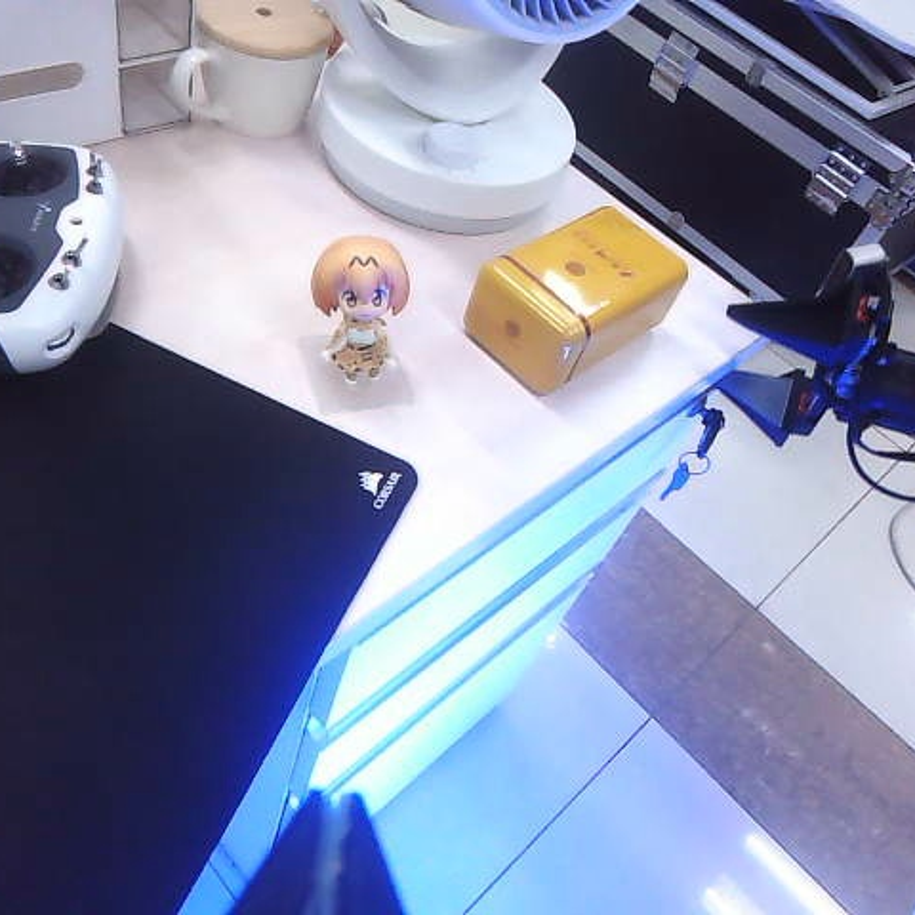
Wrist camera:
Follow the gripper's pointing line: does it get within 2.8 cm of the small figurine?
No.
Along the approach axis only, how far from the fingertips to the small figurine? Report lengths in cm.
Approx. 40 cm.
